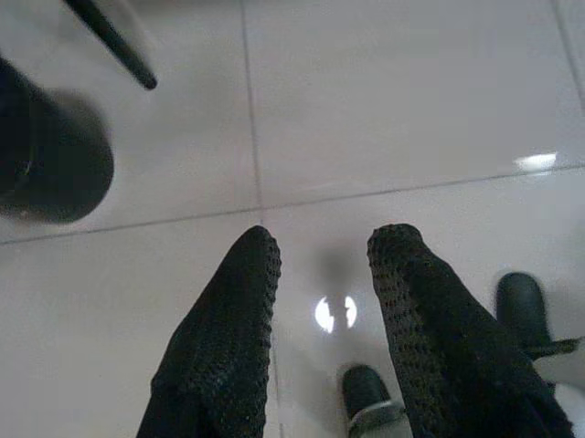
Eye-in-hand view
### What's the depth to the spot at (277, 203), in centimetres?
60.7 centimetres.

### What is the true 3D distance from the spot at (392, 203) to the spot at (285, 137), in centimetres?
20.8 centimetres

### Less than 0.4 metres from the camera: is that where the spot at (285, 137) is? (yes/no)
No.

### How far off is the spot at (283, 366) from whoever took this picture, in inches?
Looks like 22.1 inches.

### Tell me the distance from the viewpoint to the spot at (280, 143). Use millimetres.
624 millimetres from the camera.

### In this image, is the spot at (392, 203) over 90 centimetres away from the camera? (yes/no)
No.

